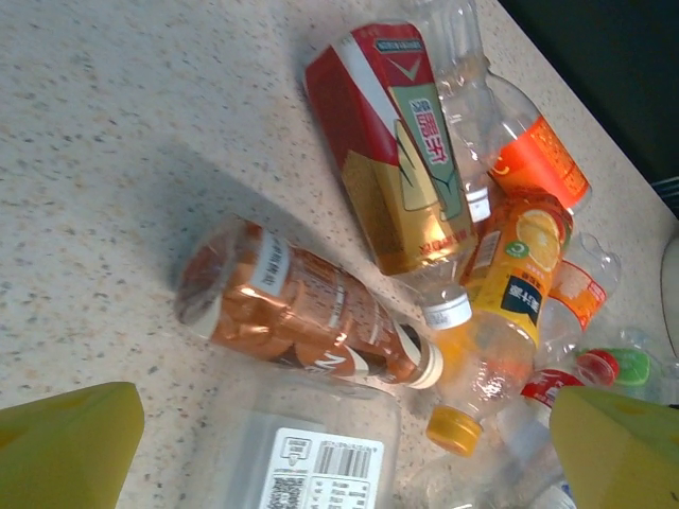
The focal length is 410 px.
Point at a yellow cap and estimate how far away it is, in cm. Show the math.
Location: (453, 429)
Edges: (430, 421), (478, 440)
Span in pixels = √((478 - 430)² + (440 - 421)²) = 52 px
Actual span ≈ 3.0 cm
Depth = focal length · actual span / span in pixels = 410 · 3.0 / 52 = 23.7 cm
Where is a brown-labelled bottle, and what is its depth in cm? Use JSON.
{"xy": [260, 296], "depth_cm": 16.3}
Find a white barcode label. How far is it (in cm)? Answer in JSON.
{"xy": [319, 471], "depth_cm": 17.8}
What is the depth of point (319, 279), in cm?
18.4
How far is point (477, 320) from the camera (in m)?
0.265
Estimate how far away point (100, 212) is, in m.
0.191
